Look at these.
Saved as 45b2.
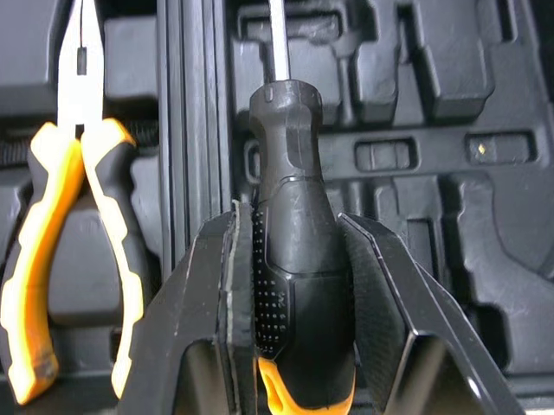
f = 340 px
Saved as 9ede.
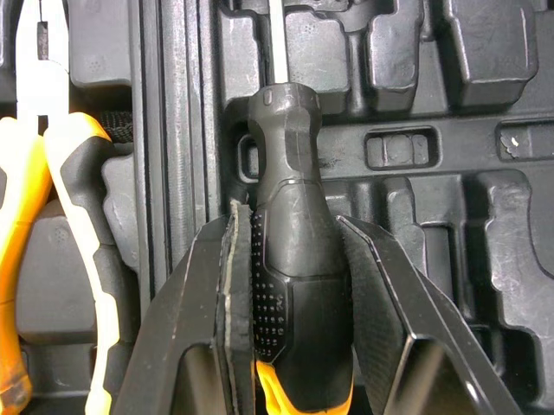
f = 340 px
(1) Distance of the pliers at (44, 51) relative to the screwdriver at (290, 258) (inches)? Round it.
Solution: approximately 4 inches
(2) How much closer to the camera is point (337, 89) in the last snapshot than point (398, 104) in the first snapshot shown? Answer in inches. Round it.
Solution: 1 inch
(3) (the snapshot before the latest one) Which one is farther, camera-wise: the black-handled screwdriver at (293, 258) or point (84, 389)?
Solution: point (84, 389)
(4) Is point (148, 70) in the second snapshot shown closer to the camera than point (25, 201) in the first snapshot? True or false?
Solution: true
